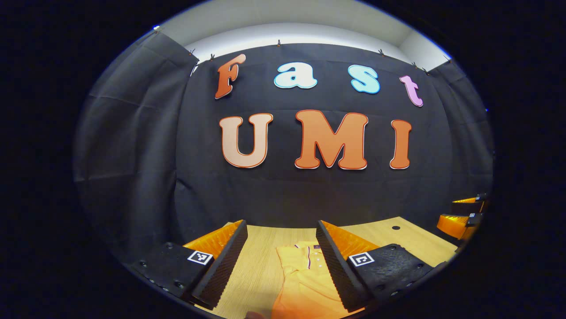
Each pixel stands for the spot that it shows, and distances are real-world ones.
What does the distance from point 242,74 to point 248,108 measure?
0.31m

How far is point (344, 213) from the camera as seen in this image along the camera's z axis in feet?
2.28

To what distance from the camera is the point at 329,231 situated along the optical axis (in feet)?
0.37

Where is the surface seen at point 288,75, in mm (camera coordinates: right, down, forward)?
(39, -581, 683)

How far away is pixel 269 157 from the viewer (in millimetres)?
734

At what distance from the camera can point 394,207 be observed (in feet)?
2.05

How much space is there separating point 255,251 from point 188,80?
1.42m

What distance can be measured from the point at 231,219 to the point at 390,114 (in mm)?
1175

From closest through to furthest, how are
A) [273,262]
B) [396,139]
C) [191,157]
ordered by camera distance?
[273,262]
[396,139]
[191,157]

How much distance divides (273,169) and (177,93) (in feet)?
3.32

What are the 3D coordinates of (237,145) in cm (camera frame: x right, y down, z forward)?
(-24.8, -10.8, 74.5)

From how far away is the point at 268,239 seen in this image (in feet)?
1.93

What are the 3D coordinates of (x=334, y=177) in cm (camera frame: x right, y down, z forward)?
(27.6, 9.2, 70.2)

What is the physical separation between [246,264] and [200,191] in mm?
584

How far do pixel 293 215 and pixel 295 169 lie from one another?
29.1cm

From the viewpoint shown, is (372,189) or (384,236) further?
(372,189)

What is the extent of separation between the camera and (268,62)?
71.4 centimetres

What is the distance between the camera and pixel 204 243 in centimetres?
8.0

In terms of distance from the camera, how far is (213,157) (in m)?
0.77

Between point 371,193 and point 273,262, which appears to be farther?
point 371,193

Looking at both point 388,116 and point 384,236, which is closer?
point 384,236

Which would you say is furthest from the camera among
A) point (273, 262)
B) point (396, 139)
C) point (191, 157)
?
point (191, 157)

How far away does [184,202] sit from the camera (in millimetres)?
752
